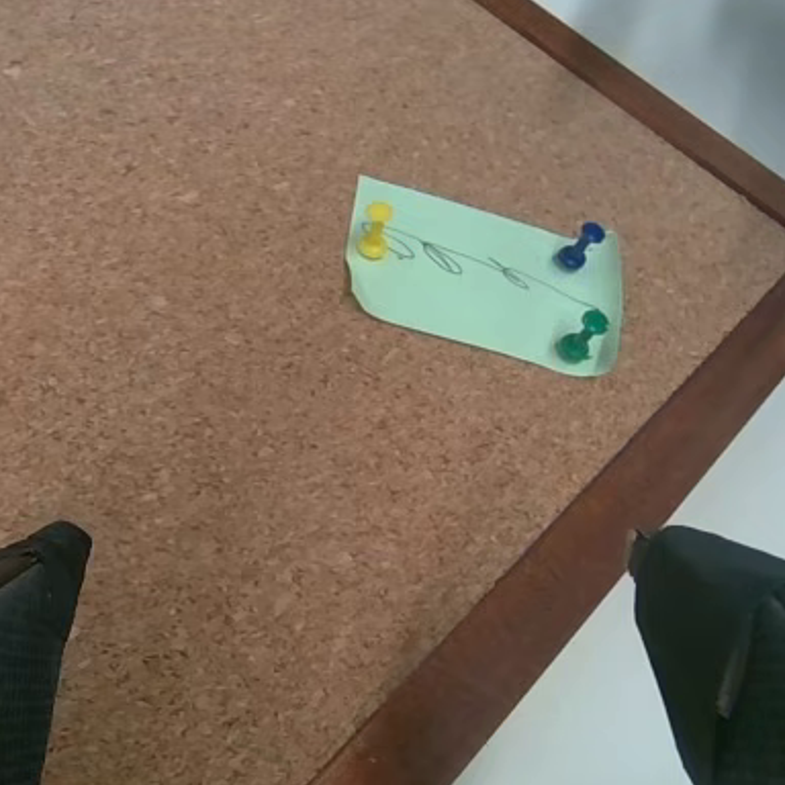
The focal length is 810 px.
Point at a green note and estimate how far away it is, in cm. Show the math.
Location: (469, 276)
Endpoints: (345, 248), (621, 310)
Span in pixels = √((621 − 345)² + (310 − 248)²) = 283 px
Actual span ≈ 7.3 cm
Distance = focal length × actual span ÷ span in pixels = 810 × 7.3 ÷ 283 = 20.9 cm
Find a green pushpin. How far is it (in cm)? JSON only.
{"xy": [573, 348], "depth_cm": 19.3}
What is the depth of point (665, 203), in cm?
23.5
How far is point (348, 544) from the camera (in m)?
0.157
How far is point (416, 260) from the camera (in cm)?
19.9
